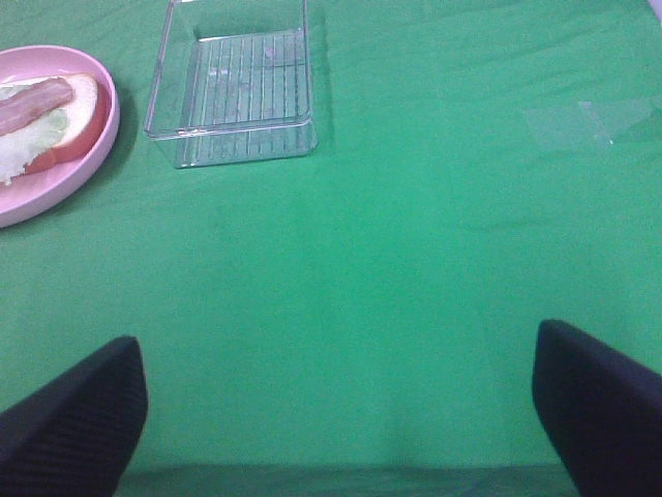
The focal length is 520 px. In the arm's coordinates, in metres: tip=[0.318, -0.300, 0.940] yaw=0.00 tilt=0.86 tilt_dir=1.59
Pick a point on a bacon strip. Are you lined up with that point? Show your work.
Bacon strip: at (49, 93)
Where the gripper would land if lowered vertically: (332, 454)
Gap right in the picture ≈ -0.244 m
Gap up in the picture ≈ 0.292 m
Picture right, in the arm's axes = (cos(yaw), sin(yaw)) = (cos(0.00), sin(0.00)) = (1.000, 0.000)
Picture up, in the arm's axes = (-sin(yaw), cos(yaw)) = (0.000, 1.000)
Move = gap right × picture right + gap up × picture up = -0.244 × (1.000, 0.000) + 0.292 × (0.000, 1.000) = (-0.244, 0.292) m
Target = tip + move = (0.318, -0.300) + (-0.244, 0.292) = (0.074, -0.008) m
Length of the move = √((-0.244)² + 0.292²) = 0.381 m
Lined up (within 0.02 m)? 0.381 ≥ 0.02, so no
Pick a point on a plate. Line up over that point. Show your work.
Plate: at (31, 194)
Where the gripper would land if lowered vertically: (332, 454)
Gap right in the picture ≈ -0.244 m
Gap up in the picture ≈ 0.200 m
Picture right, in the arm's axes = (cos(yaw), sin(yaw)) = (cos(0.00), sin(0.00)) = (1.000, 0.000)
Picture up, in the arm's axes = (-sin(yaw), cos(yaw)) = (0.000, 1.000)
Move = gap right × picture right + gap up × picture up = -0.244 × (1.000, 0.000) + 0.200 × (0.000, 1.000) = (-0.244, 0.200) m
Target = tip + move = (0.318, -0.300) + (-0.244, 0.200) = (0.074, -0.100) m
Length of the move = √((-0.244)² + 0.200²) = 0.315 m
Lined up before moving (within 0.02 m)? 0.315 ≥ 0.02, so no
